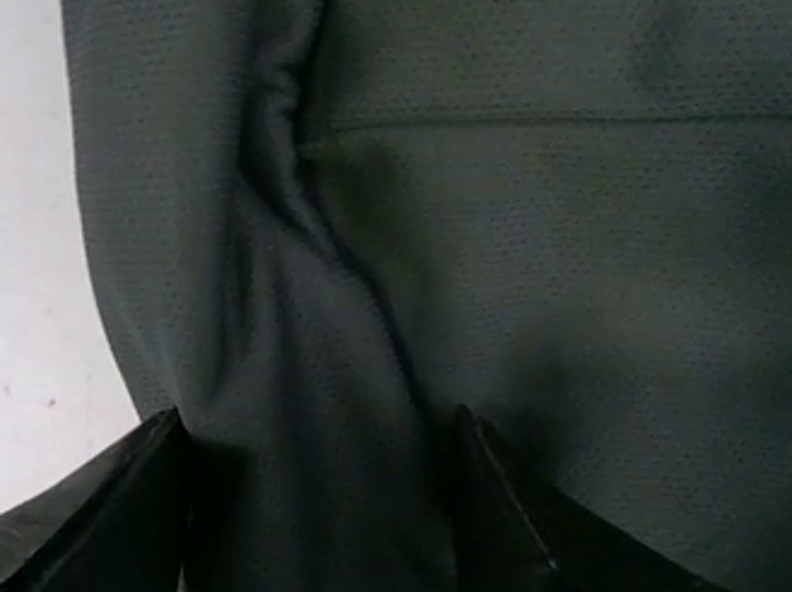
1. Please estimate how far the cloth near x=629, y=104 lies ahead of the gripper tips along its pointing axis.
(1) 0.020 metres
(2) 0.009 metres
(1)
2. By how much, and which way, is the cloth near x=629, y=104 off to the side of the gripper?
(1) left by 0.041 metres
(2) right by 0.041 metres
(2)
